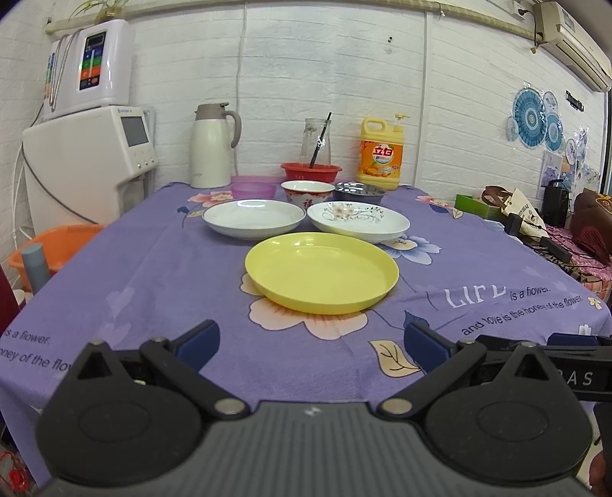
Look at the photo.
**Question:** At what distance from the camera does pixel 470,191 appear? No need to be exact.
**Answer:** That's 1097 millimetres.

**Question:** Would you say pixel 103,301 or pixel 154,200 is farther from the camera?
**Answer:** Pixel 154,200 is further away.

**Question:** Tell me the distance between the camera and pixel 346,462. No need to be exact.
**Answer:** It's 43 millimetres away.

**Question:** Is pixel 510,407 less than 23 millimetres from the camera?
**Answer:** No

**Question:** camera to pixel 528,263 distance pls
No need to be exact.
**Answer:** I'd estimate 418 millimetres.

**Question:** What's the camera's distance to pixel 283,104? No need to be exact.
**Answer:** The depth is 844 millimetres.

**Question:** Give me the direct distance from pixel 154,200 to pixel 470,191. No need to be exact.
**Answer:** approx 1187 millimetres

